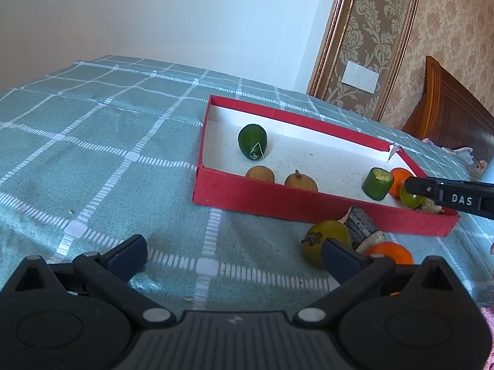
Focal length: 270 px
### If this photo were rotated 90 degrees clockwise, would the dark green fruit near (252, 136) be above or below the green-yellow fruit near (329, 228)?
above

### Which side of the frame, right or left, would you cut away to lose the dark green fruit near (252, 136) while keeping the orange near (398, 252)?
left

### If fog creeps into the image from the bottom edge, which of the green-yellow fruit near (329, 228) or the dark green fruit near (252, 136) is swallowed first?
the green-yellow fruit

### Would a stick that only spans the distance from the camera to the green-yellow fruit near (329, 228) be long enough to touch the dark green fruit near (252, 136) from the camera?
no

